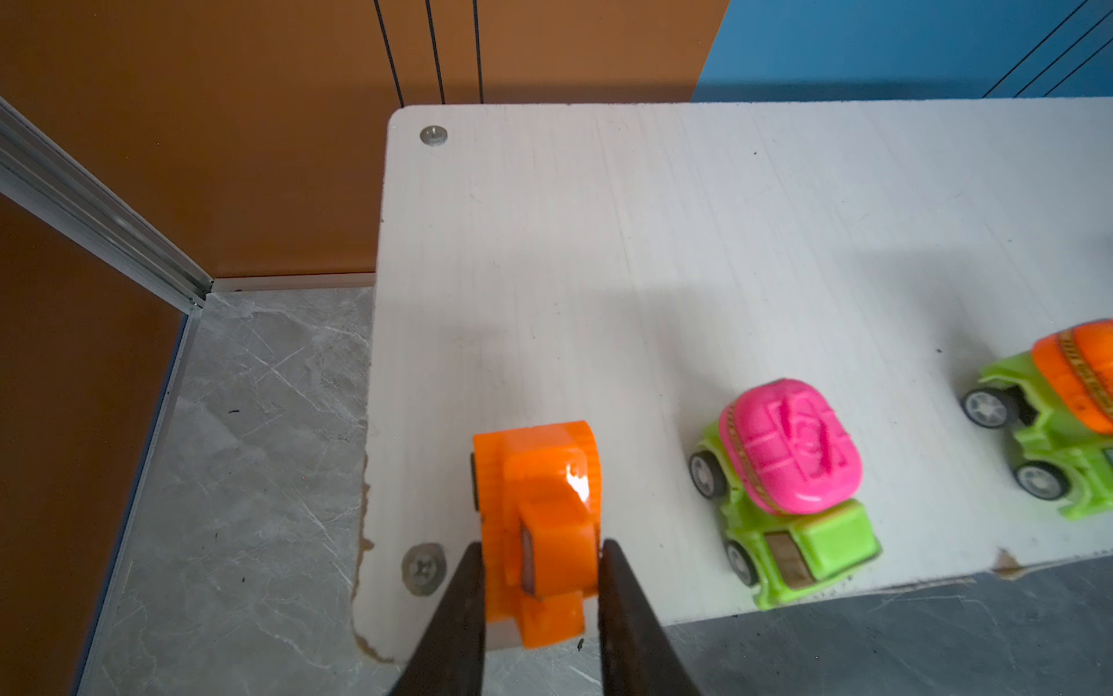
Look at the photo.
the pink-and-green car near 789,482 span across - 3.6 centimetres
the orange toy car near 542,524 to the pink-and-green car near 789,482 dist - 5.9 centimetres
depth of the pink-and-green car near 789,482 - 9.0 centimetres
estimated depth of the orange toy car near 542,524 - 7.3 centimetres
